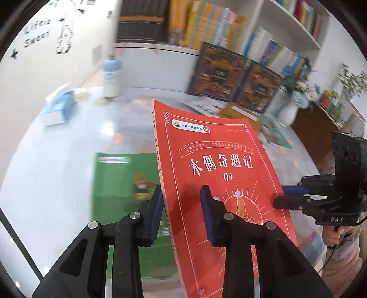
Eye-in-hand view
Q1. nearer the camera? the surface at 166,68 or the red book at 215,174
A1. The red book at 215,174

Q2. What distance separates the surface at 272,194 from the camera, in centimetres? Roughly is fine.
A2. 15 centimetres

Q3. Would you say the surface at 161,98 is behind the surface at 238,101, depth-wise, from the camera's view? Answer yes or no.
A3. No

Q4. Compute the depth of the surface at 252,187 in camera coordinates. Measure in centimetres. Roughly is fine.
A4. 16 centimetres

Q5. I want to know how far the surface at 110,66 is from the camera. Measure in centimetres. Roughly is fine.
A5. 34 centimetres

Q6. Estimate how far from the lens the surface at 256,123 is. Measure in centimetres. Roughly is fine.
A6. 50 centimetres

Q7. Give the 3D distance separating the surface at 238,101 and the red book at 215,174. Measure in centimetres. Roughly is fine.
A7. 56 centimetres

